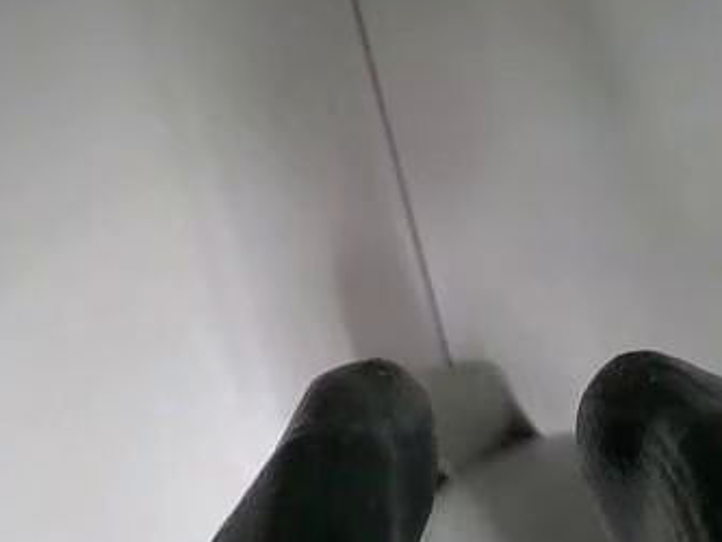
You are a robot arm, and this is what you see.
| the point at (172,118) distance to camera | 0.620 m. |
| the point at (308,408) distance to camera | 0.085 m. |
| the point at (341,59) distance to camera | 0.617 m. |
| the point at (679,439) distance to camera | 0.072 m. |
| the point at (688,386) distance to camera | 0.080 m. |
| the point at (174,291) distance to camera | 0.607 m. |
